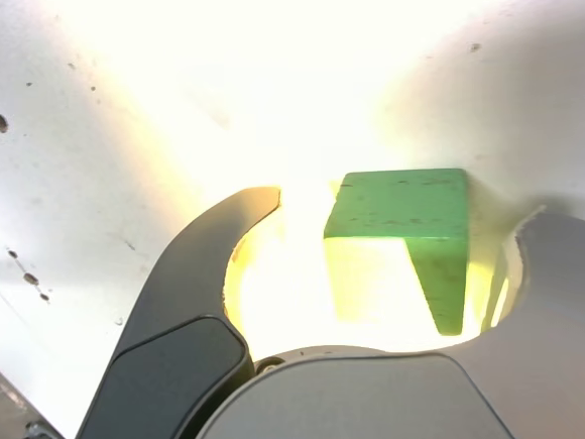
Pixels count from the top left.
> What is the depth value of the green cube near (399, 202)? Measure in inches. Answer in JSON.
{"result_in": 4.7}
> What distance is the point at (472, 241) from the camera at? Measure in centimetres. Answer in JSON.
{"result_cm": 14.6}
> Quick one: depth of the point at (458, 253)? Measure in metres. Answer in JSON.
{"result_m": 0.104}
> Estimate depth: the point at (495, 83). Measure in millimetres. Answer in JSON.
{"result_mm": 116}
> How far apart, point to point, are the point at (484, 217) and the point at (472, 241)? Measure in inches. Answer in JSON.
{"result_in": 0.4}
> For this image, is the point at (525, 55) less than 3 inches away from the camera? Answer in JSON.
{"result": false}
